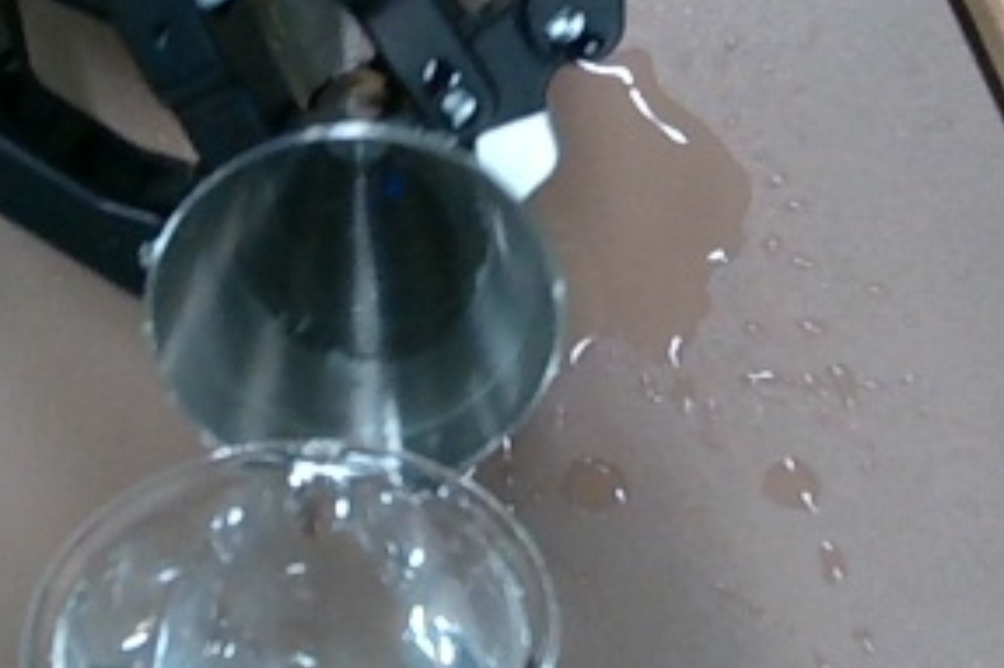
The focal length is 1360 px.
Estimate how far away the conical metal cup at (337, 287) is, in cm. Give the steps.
Physical span: about 5.4 cm
Opposite edges: (153, 269), (564, 311)
Span in the image = sqrt((564 - 153)^2 + (311 - 269)^2) = 413 px
Distance = focal length * physical span / span in the image = 1360 * 5.4 / 413 = 17.8 cm
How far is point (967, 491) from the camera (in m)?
0.272
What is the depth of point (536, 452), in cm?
28.0
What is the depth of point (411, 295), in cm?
17.8
